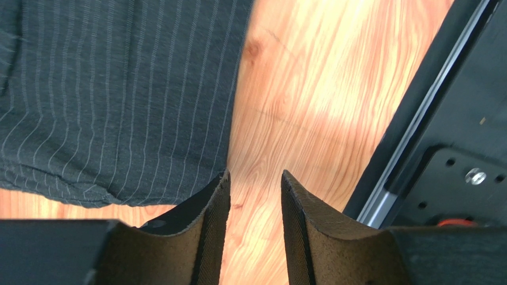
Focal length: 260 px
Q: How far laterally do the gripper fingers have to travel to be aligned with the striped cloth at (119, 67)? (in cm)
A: 10.1 cm left
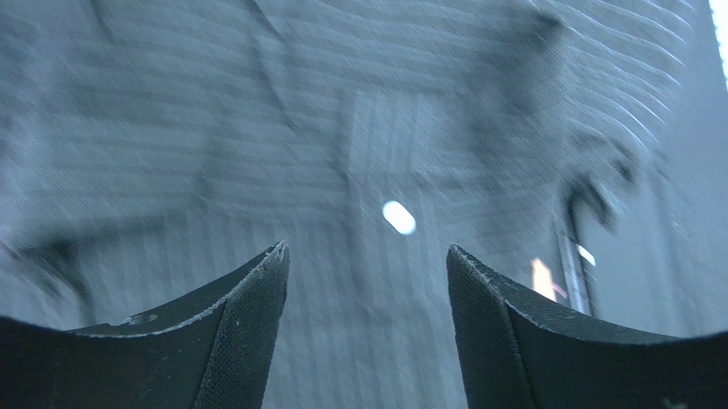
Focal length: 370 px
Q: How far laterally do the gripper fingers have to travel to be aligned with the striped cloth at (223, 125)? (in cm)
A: 8.4 cm left
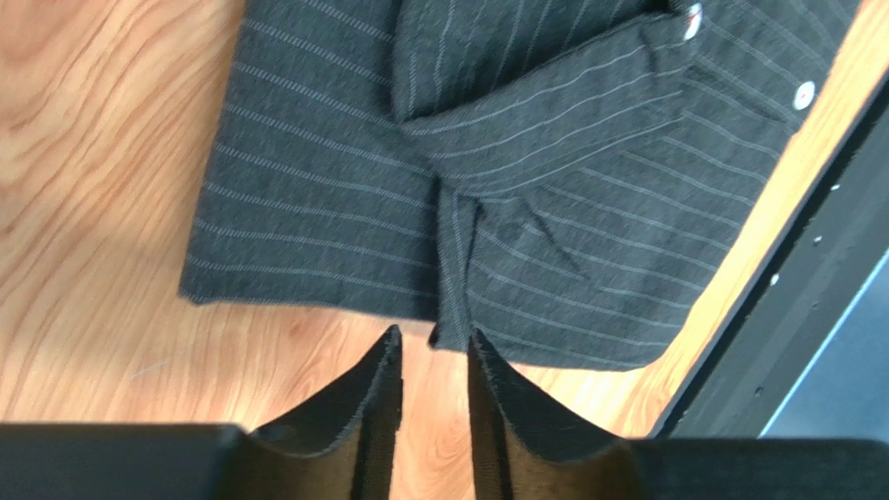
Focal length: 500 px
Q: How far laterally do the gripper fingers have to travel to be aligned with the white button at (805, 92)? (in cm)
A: 16.9 cm right
